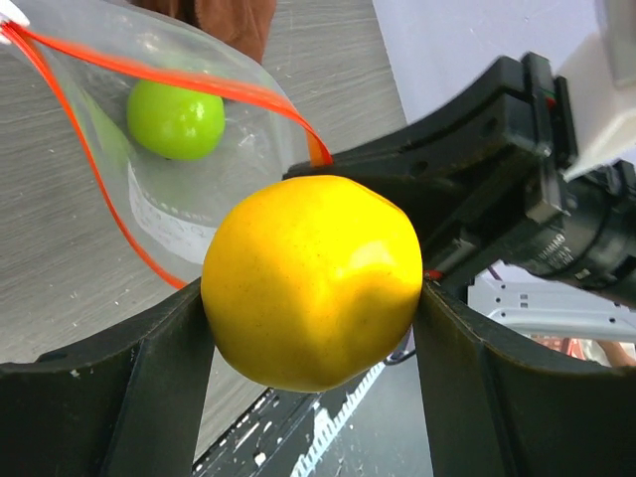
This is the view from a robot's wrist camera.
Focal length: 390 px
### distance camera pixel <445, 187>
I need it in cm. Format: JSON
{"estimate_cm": 15.8}

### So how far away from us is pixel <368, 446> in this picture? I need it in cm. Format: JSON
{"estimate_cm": 56.8}

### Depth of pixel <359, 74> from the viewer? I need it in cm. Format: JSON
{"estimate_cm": 62.5}

